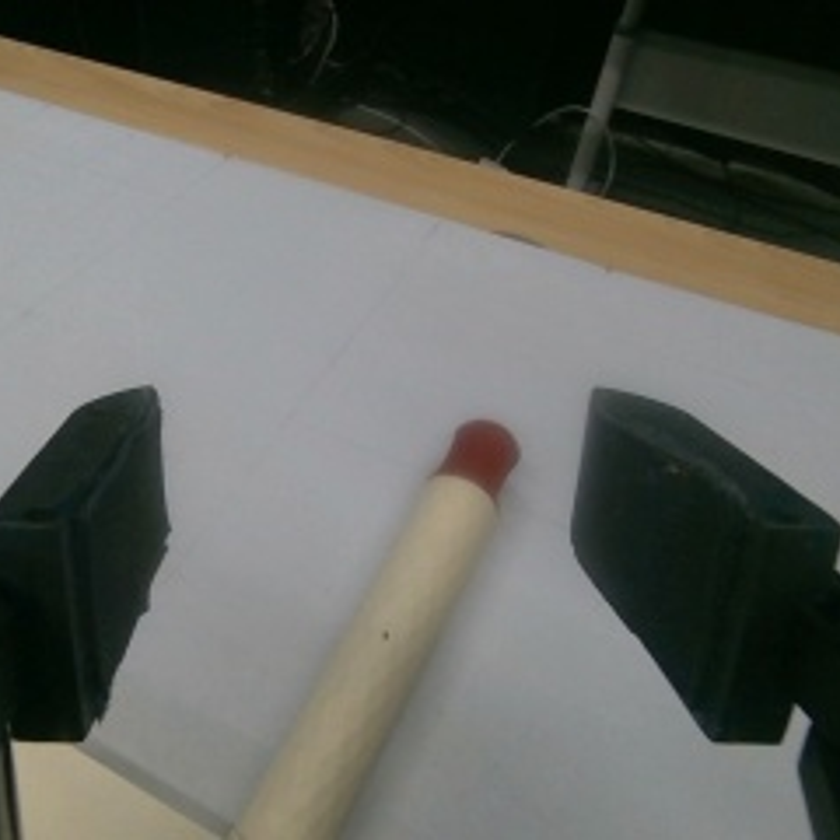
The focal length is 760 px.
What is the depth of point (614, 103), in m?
1.464
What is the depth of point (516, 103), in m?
1.647
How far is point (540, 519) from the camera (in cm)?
24.1
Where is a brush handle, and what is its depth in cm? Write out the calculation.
Location: (369, 673)
Endpoints: (352, 624), (423, 663)
Apparent size = √((423 - 352)² + (663 - 624)²) = 81 px
True size ≈ 2.0 cm
Depth = focal length · true size / apparent size = 760 · 2.0 / 81 = 18.8 cm
